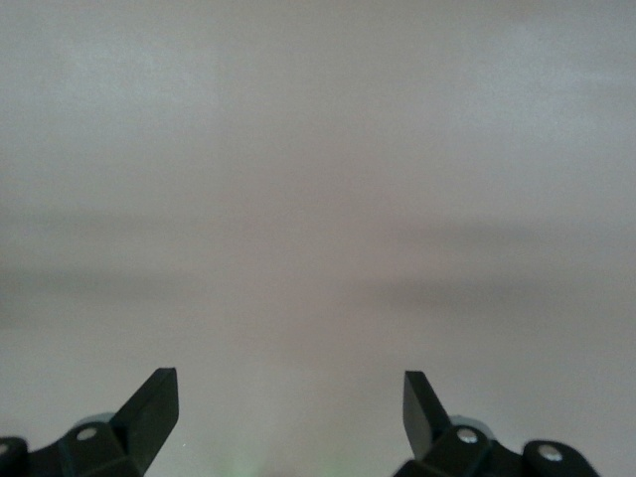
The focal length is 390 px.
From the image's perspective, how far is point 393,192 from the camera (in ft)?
1.64

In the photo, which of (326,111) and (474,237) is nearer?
(326,111)

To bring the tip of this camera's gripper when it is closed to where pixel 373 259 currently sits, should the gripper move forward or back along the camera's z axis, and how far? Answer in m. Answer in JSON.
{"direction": "forward", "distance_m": 0.357}

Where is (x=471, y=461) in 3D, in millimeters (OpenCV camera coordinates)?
(38, 55, 95)

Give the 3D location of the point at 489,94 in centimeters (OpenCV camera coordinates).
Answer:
(20.8, -17.9, 47.0)

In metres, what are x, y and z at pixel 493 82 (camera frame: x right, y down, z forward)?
(0.211, -0.192, 0.466)

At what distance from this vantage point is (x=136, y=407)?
4.73 inches

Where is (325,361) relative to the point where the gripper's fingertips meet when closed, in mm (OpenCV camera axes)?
(18, 116, 393)

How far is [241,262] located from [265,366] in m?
0.16

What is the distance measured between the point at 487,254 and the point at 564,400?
0.27 metres

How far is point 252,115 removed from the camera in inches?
18.64

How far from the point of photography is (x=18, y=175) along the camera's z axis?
0.49 meters

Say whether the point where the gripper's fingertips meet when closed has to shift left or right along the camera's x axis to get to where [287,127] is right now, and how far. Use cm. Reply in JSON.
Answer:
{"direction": "left", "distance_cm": 3.0}

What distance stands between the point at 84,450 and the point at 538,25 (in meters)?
0.57

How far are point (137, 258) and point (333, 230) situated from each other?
26.7 centimetres

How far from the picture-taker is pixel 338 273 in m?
0.53

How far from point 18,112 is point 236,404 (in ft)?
1.59

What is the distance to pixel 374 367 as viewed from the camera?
560 mm

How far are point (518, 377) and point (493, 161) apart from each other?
12.66 inches

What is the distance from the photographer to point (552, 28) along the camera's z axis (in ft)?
1.48

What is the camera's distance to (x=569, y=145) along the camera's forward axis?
48.6 centimetres

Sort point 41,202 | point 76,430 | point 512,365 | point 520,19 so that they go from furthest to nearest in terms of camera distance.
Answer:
point 512,365 > point 41,202 > point 520,19 > point 76,430

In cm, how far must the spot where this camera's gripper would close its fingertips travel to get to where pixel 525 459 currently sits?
9.2

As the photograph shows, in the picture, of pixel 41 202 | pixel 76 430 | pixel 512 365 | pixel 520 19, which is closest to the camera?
pixel 76 430

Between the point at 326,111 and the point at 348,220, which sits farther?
the point at 348,220

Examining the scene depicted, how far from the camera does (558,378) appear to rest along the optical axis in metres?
0.57

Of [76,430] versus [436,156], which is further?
[436,156]
